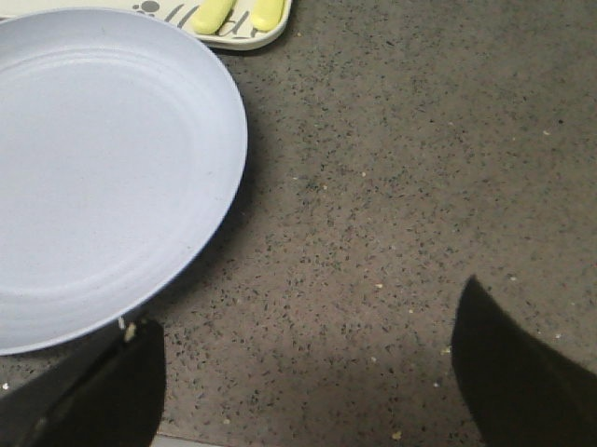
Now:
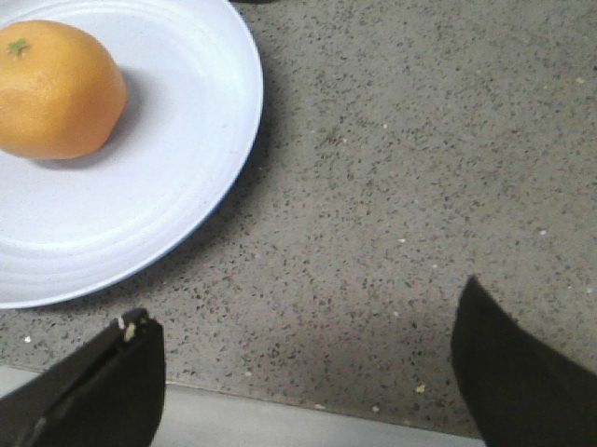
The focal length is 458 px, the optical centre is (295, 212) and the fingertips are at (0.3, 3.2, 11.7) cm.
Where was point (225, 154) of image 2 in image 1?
[209, 199]
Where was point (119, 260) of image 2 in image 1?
[102, 305]
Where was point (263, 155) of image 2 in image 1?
[247, 200]
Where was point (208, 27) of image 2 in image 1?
[196, 78]
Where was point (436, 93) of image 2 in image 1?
[411, 143]
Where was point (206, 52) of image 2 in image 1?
[194, 102]
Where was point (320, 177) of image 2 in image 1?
[301, 223]
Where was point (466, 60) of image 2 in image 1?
[440, 112]
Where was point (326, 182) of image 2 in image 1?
[306, 228]
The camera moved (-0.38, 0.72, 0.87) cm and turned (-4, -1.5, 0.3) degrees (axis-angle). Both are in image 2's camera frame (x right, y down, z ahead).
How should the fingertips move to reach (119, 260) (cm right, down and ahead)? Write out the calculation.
In image 1: (102, 305)
Lens distortion: small
Without the rotation = (102, 305) rotated by (4, 1.5, -0.3) degrees = (119, 272)
Disparity in y = 272 − 260 = 12 px
Pixels from centre = 272 − 212 = 60 px
Depth = (focal length × move down − pixels from centre × move ahead) ÷ disparity = (458 × 0.72 − 60 × 0.87) ÷ 12 = (329.76 − 52.2) ÷ 12 = 277.56 ÷ 12 = 23.1 cm
Right of the camera = (x − centre x) × depth ÷ focal length = (119 − 295) × 23.1 ÷ 458 = -8.9 cm
Down from the camera = (y − centre y) × depth ÷ focal length = (260 − 212) × 23.1 ÷ 458 = 2.4 cm
From the fingertips = (right, down, depth) − fingertips = (-8.9, 2.4, 23.1) − (0.3, 3.2, 11.7) = (-9.2, -0.8, 11.4) cm
Between the fingers? no
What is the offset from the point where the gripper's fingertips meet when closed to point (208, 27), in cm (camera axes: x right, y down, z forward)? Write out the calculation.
In image 1: (196, 78)
Lens distortion: small
Without the rotation = (196, 78) rotated by (4, 1.5, -0.3) degrees = (206, 44)
Disparity in y = 44 − 27 = 17 px
Pixels from centre = 44 − 212 = -168 px
Depth = (focal length × move down − pixels from centre × move ahead) ÷ disparity = (458 × 0.72 − (-168) × 0.87) ÷ 17 = (329.76 − (-146.16)) ÷ 17 = 475.92 ÷ 17 = 28.0 cm
Right of the camera = (x − centre x) × depth ÷ focal length = (208 − 295) × 28.0 ÷ 458 = -5.3 cm
Down from the camera = (y − centre y) × depth ÷ focal length = (27 − 212) × 28.0 ÷ 458 = -11.3 cm
From the fingertips = (right, down, depth) − fingertips = (-5.3, -11.3, 28.0) − (0.3, 3.2, 11.7) = (-5.6, -14.5, 16.3) cm
Between the fingers? no
